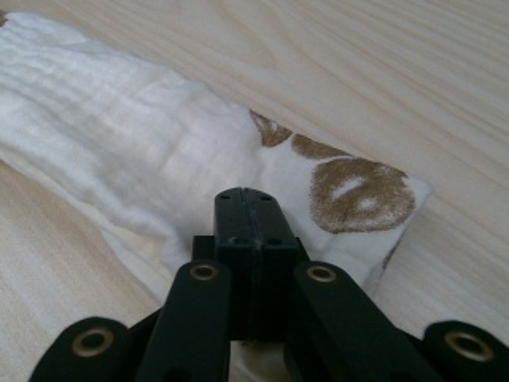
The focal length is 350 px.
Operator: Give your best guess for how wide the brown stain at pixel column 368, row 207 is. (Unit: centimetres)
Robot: 3cm
